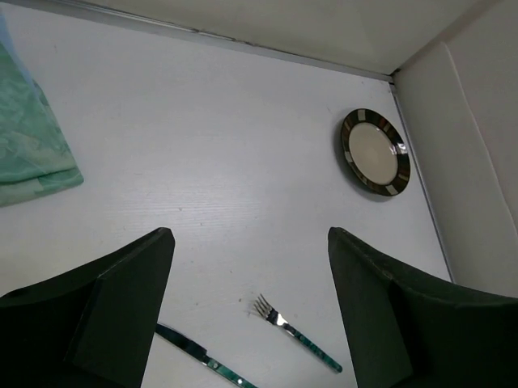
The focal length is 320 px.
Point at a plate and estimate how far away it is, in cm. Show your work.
Pixel: (375, 149)
Edges: (348, 115), (403, 189)
Span in the image = √((403 - 348)² + (189 - 115)²) = 92 px
True span ≈ 22.0 cm
Distance = focal length · true span / span in the image = 320 · 22.0 / 92 = 76.5 cm
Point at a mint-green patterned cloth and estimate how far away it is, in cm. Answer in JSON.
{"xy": [38, 167], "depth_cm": 41.0}
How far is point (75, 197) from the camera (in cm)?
43.1
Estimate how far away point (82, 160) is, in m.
0.45
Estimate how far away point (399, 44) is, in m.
0.82
